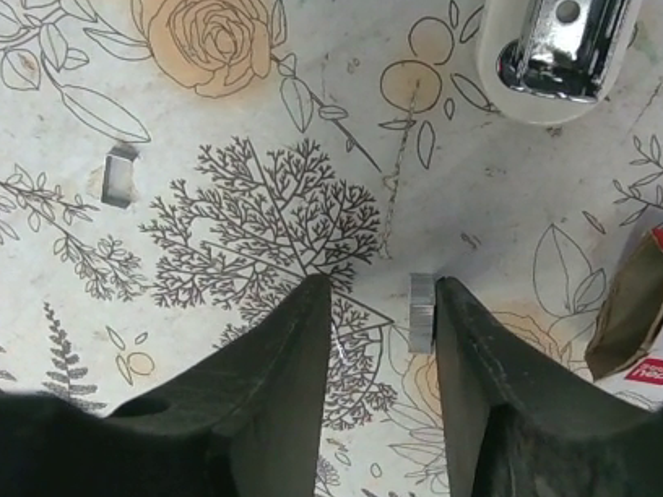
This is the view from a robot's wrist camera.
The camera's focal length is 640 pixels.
distance from camera to pixel (241, 322):
6.4 inches
dist pixel (346, 177) to pixel (293, 427):
2.6 inches
depth to pixel (506, 302):
6.0 inches
